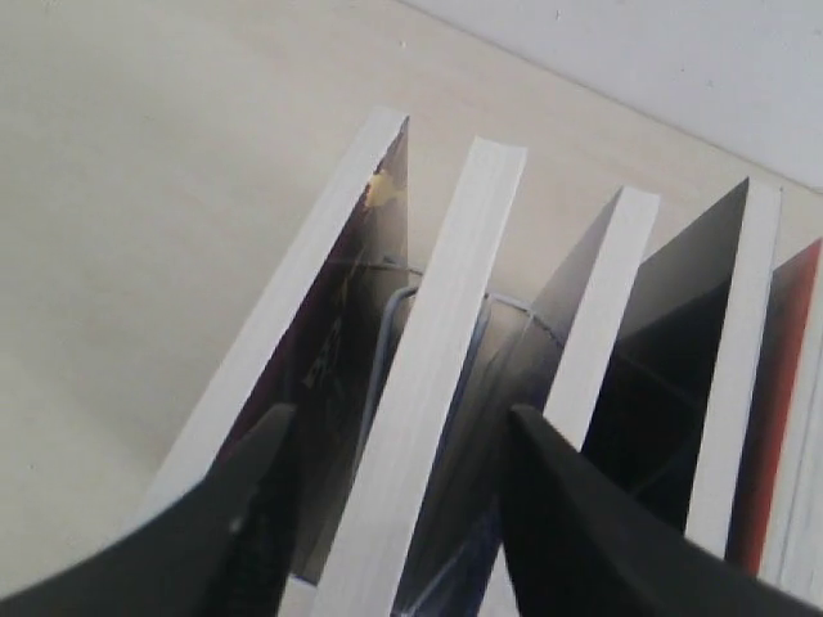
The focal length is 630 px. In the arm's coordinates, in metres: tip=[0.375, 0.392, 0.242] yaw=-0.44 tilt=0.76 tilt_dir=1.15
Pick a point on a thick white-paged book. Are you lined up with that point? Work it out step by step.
Thick white-paged book: at (437, 334)
Where the gripper would land if lowered straight down: (407, 474)
Error right in the picture ~ 0.008 m
Error up in the picture ~ 0.036 m
Picture right, in the arm's axes = (cos(yaw), sin(yaw)) = (cos(-0.44), sin(-0.44)) = (0.905, -0.426)
Picture up, in the arm's axes = (-sin(yaw), cos(yaw)) = (0.426, 0.905)
Move = error right * picture right + error up * picture up = 0.008 * (0.905, -0.426) + 0.036 * (0.426, 0.905) = (0.023, 0.029) m
New position = tip + move = (0.375, 0.392) + (0.023, 0.029) = (0.398, 0.421) m
Distance to move = sqrt(0.023**2 + 0.029**2) = 0.037 m
Lined up (within 0.02 m)? 0.037 >= 0.02, so no
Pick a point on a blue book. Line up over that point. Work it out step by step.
Blue book: at (601, 309)
Where the gripper would land if lowered straight down: (407, 474)
Error right in the picture ~ 0.053 m
Error up in the picture ~ 0.044 m
Picture right, in the arm's axes = (cos(yaw), sin(yaw)) = (cos(-0.44), sin(-0.44)) = (0.905, -0.426)
Picture up, in the arm's axes = (-sin(yaw), cos(yaw)) = (0.426, 0.905)
Move = error right * picture right + error up * picture up = 0.053 * (0.905, -0.426) + 0.044 * (0.426, 0.905) = (0.067, 0.017) m
New position = tip + move = (0.375, 0.392) + (0.067, 0.017) = (0.442, 0.409) m
Distance to move = sqrt(0.067**2 + 0.017**2) = 0.069 m
Already lined up (within 0.02 m)? 0.069 >= 0.02, so no
